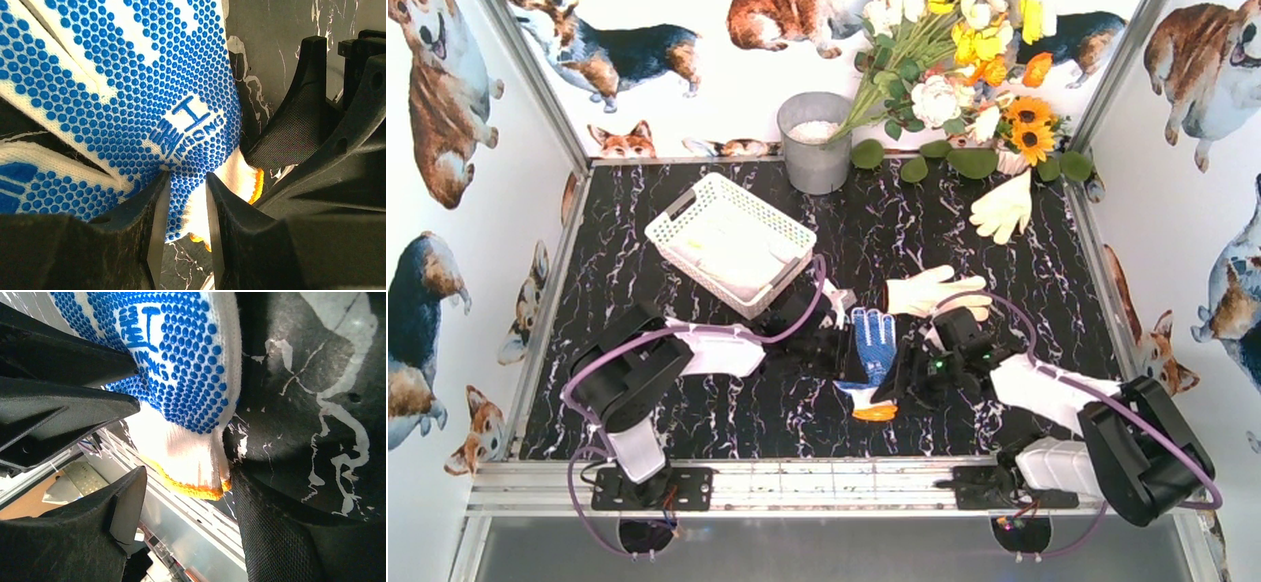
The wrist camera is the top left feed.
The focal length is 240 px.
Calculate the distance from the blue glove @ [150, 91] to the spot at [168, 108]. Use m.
0.015 meters
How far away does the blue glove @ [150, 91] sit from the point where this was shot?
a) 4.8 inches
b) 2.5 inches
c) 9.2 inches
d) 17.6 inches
a)
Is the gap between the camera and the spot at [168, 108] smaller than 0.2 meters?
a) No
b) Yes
b)
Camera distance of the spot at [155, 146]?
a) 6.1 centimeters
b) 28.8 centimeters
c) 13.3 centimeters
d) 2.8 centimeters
c)
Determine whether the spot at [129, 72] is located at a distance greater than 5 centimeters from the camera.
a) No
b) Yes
b)
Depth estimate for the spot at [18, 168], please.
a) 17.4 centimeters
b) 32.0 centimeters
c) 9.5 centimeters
c)
